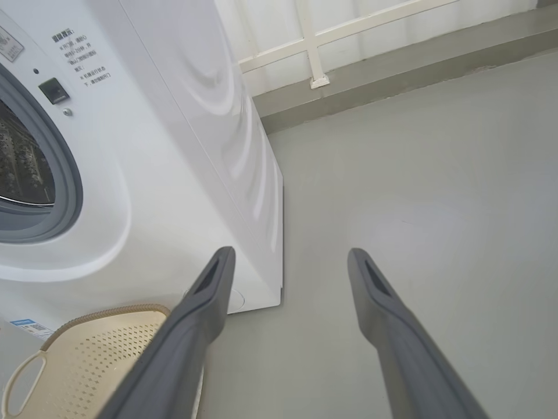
How far into the scene is the point at column 73, row 238, counting from the camera? Answer: 42.0 centimeters or so.
How far into the scene is the point at column 187, row 53, counting from the camera? Answer: 35.6 centimeters or so.
How far into the scene is the point at column 461, row 169, counting from the camera? Answer: 59.6 centimeters or so.
How far into the scene is the point at column 196, row 70, counting from the camera? Answer: 37.3 centimeters or so.
How far into the scene is the point at column 544, row 333, counting from the camera? Answer: 34.6 centimeters or so.
How far into the scene is the point at column 233, row 181, counting from the camera? Answer: 41.3 centimeters or so.
